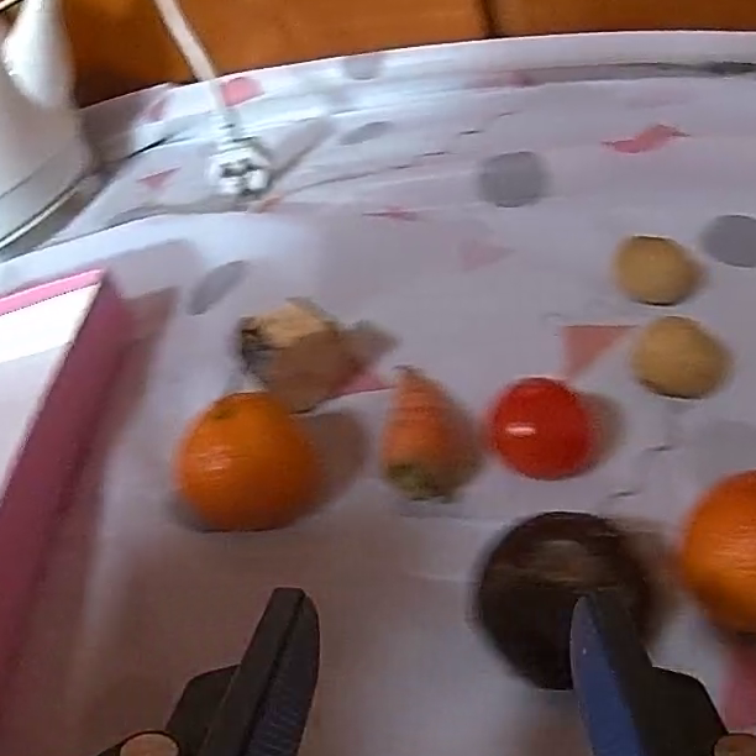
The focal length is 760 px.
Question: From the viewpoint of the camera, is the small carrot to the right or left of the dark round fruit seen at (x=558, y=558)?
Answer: Left.

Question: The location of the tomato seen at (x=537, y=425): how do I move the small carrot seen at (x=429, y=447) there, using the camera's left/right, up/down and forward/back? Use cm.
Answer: 3.0 cm to the right, 0.6 cm up, 0.5 cm back.

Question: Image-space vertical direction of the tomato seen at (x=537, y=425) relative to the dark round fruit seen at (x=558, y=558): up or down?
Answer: Up.

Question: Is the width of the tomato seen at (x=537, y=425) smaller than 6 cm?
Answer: Yes.

